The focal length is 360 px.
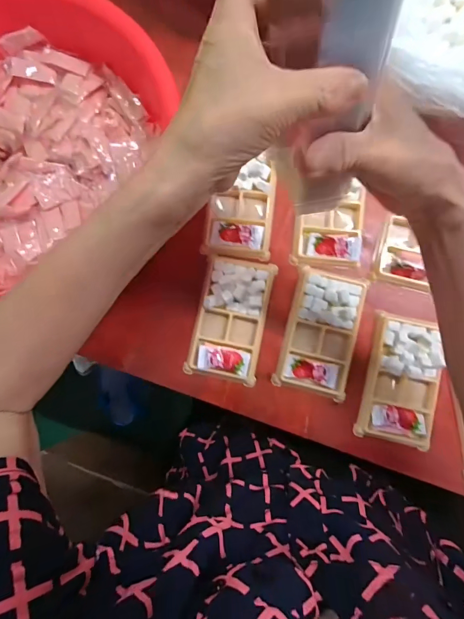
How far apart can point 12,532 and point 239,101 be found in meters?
0.25

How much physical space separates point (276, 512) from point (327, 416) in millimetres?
131

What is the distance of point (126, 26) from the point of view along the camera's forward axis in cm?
33.4

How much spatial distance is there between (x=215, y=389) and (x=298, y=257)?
0.585ft

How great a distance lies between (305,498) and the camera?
0.31 meters

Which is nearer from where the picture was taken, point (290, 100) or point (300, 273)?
point (290, 100)

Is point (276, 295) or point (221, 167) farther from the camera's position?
point (276, 295)

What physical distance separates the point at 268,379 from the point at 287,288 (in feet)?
0.35

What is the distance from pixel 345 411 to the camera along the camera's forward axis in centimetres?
40.2

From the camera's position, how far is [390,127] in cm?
21.3

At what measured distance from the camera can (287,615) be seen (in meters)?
0.19

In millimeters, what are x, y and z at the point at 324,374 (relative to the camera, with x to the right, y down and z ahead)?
(101, 71, 397)

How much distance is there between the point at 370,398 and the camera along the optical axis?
39.4 centimetres

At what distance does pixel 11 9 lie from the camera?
0.35 meters

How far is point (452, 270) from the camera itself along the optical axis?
246 mm

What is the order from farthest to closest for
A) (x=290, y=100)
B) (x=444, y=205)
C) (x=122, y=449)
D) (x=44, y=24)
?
(x=122, y=449)
(x=44, y=24)
(x=444, y=205)
(x=290, y=100)

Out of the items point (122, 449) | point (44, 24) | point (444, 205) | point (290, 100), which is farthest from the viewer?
point (122, 449)

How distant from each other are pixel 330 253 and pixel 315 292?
1.87 inches

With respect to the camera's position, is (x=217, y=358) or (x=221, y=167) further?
(x=217, y=358)

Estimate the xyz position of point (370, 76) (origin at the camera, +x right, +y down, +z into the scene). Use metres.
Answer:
(0.074, -0.123, 0.192)

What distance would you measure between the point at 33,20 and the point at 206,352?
1.222ft

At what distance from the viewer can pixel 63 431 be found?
2.916ft

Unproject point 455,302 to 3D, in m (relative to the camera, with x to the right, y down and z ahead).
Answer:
(0.157, -0.005, 0.255)
